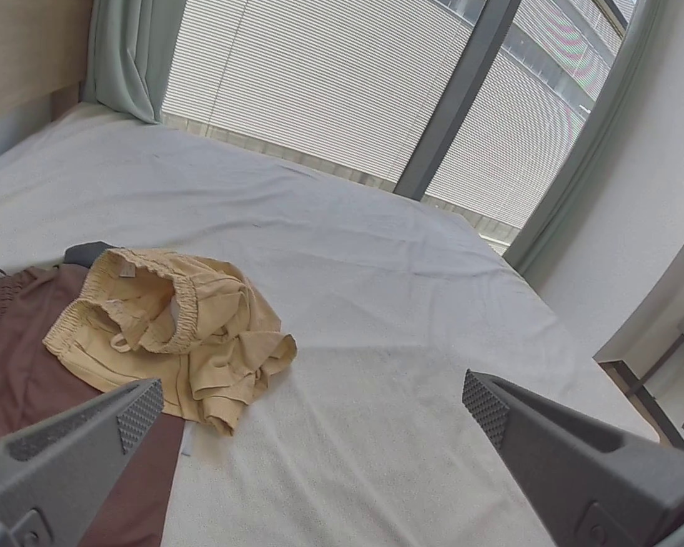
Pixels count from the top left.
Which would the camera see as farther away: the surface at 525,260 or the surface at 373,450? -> the surface at 525,260
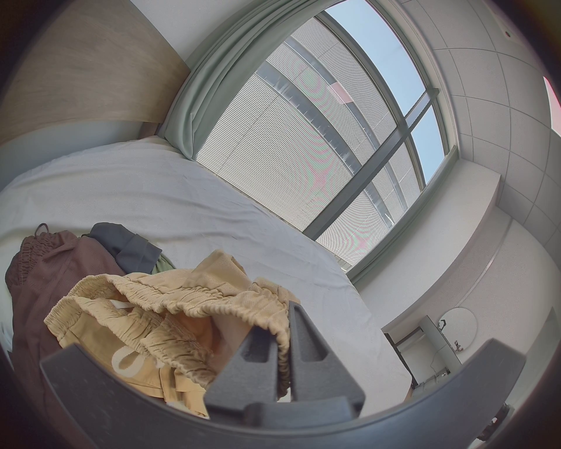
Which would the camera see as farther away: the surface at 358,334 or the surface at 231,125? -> the surface at 231,125
